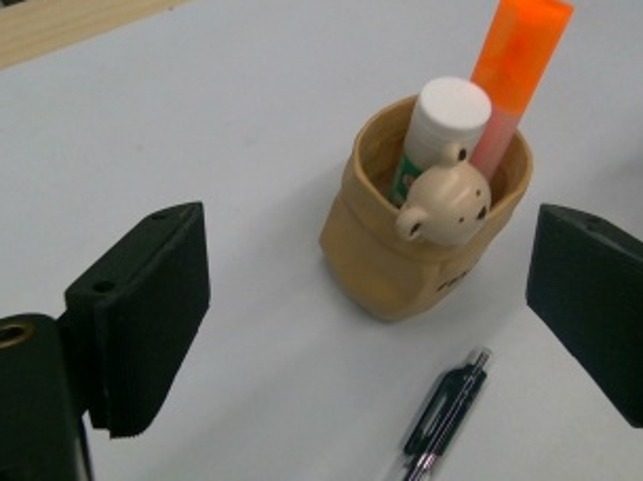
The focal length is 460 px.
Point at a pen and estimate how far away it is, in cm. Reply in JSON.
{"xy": [462, 380], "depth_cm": 20.4}
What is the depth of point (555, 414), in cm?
20.7
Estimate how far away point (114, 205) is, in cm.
24.7
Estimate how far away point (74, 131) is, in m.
0.271
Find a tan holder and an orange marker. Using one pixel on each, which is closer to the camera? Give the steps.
Tan holder: pixel (397, 275), depth ≈ 18.9 cm
Orange marker: pixel (530, 22), depth ≈ 15.5 cm
Compare the depths: 15.5 < 18.9
Answer: orange marker
